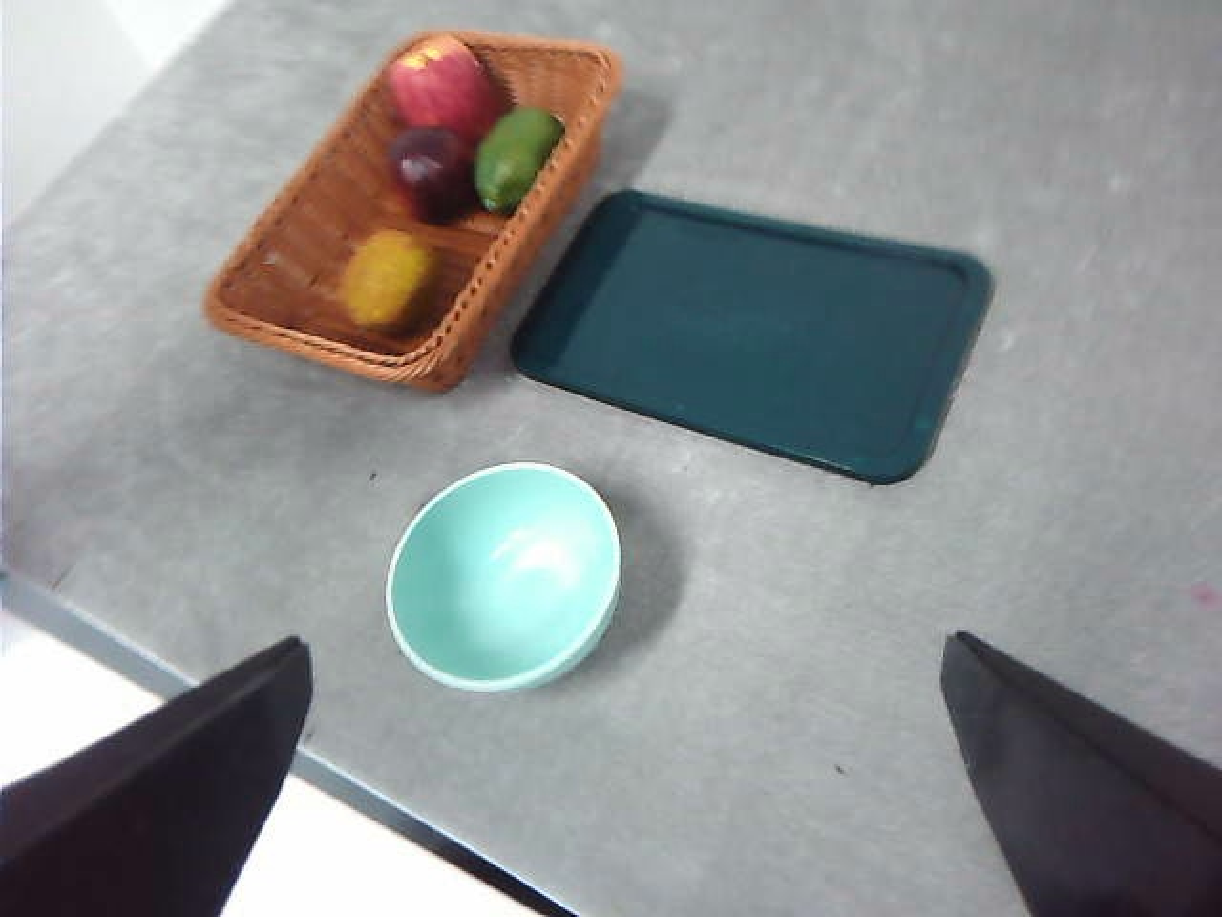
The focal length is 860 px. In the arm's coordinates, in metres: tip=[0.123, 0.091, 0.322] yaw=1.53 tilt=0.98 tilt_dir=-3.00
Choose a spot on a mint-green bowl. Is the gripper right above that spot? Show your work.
Mint-green bowl: at (506, 575)
Where the gripper would land: (811, 911)
Offset right in the image ≈ -0.147 m
Offset up in the image ≈ 0.166 m
Image right, in the arm's axes = (cos(yaw), sin(yaw)) = (cos(1.53), sin(1.53)) = (0.041, 0.999)
Image up, in the arm's axes = (-sin(yaw), cos(yaw)) = (-0.999, 0.041)
Move = offset right × image right + offset up × image up = -0.147 × (0.041, 0.999) + 0.166 × (-0.999, 0.041) = (-0.172, -0.140) m
Goal = tip + move = (0.123, 0.091) + (-0.172, -0.140) = (-0.049, -0.049) m
Length of the move = √((-0.172)² + (-0.140)²) = 0.222 m
Lined up (within 0.02 m)? 0.222 ≥ 0.02, so no
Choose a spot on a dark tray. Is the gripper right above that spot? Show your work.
Dark tray: at (755, 331)
Where the gripper would land: (811, 911)
Offset right in the image ≈ 0.003 m
Offset up in the image ≈ 0.312 m
Image right, in the arm's axes = (cos(yaw), sin(yaw)) = (cos(1.53), sin(1.53)) = (0.041, 0.999)
Image up, in the arm's axes = (-sin(yaw), cos(yaw)) = (-0.999, 0.041)
Move = offset right × image right + offset up × image up = 0.003 × (0.041, 0.999) + 0.312 × (-0.999, 0.041) = (-0.312, 0.016) m
Goal = tip + move = (0.123, 0.091) + (-0.312, 0.016) = (-0.189, 0.107) m
Length of the move = √((-0.312)² + 0.016²) = 0.312 m
Lined up (within 0.02 m)? 0.312 ≥ 0.02, so no
